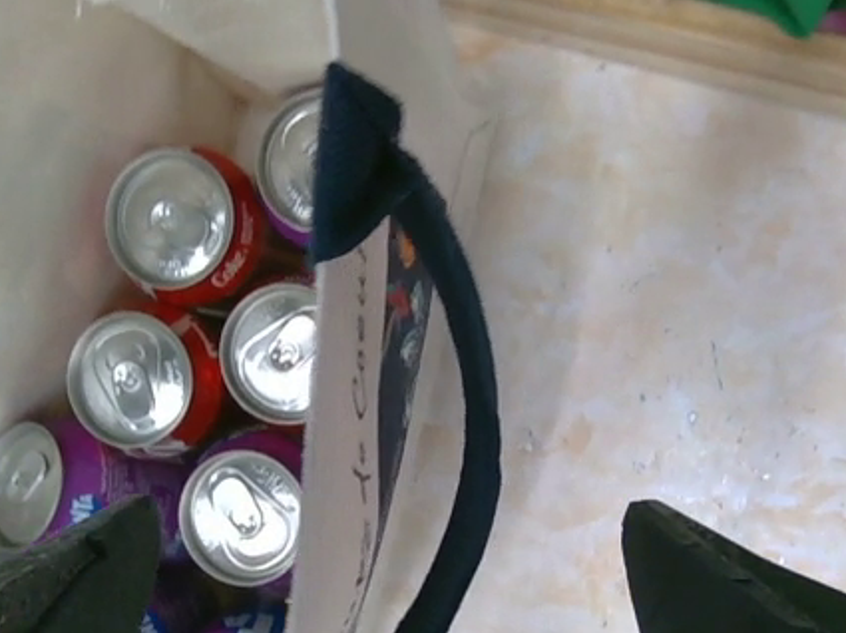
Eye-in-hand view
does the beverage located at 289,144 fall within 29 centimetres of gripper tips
Yes
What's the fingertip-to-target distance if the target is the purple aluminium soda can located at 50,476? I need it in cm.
22.7 centimetres from the fingertips.
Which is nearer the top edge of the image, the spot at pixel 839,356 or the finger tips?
The spot at pixel 839,356 is closer to the top edge than the finger tips.
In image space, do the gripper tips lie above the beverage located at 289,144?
No.
